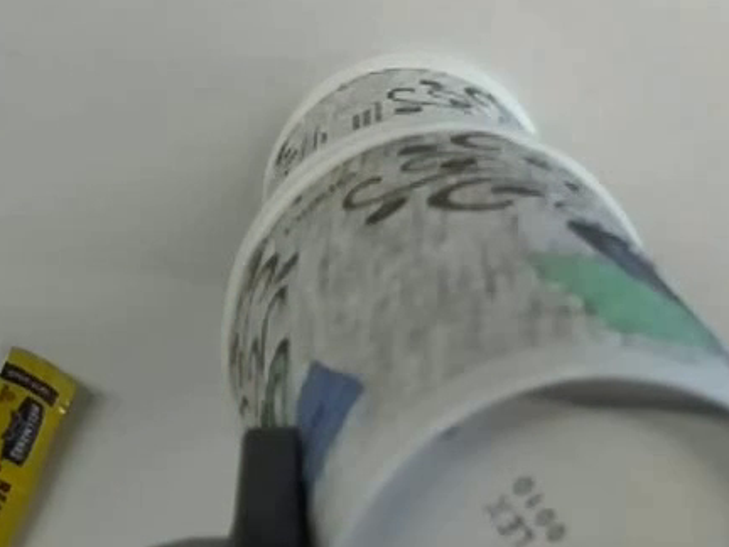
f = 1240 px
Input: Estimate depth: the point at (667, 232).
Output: 0.398 m
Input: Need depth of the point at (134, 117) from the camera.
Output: 0.393 m
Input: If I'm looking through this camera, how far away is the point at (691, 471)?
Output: 0.139 m
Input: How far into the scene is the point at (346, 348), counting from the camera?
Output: 0.161 m
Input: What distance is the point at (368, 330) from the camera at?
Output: 0.160 m
